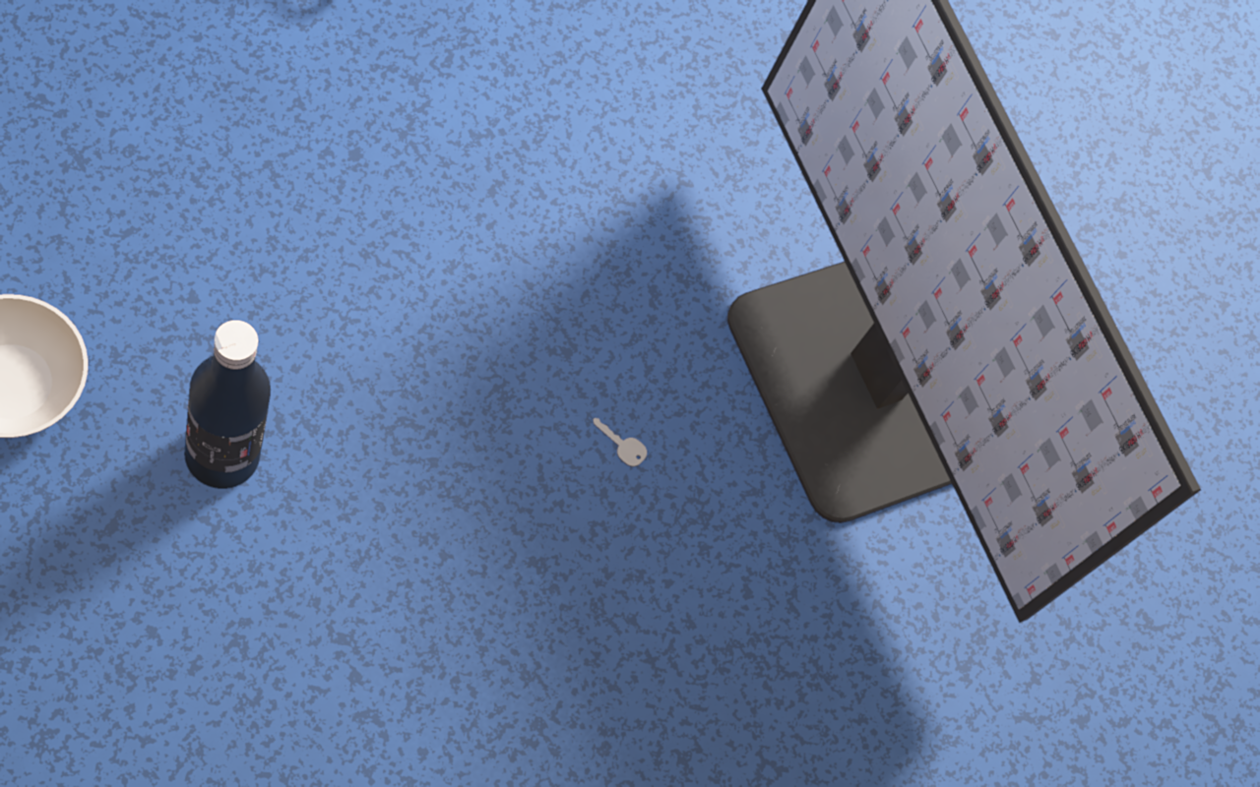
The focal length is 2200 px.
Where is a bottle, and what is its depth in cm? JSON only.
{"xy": [227, 410], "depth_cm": 161.2}
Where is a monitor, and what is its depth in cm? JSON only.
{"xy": [947, 312], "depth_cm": 170.1}
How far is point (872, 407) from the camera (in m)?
1.89
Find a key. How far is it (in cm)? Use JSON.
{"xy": [625, 447], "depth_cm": 183.5}
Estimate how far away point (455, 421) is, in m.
1.81
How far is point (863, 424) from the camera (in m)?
1.88
